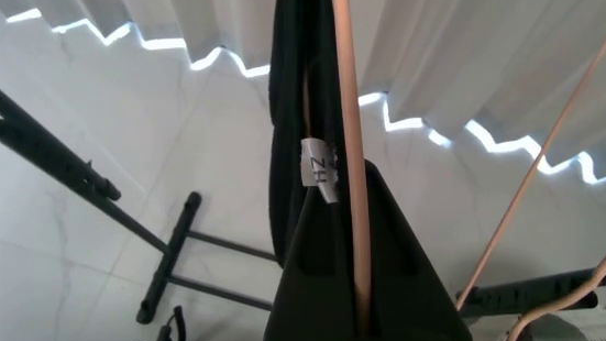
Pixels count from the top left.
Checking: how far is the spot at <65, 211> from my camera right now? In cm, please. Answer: 108
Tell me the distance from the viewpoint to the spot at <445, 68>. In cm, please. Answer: 103
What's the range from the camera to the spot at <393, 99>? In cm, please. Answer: 122
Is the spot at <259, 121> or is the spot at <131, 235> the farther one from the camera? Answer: spot at <259, 121>
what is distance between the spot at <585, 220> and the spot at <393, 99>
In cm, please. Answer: 81
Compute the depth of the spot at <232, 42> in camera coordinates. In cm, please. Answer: 125
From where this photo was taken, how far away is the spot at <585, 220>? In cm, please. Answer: 121
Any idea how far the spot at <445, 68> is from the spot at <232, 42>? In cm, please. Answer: 72
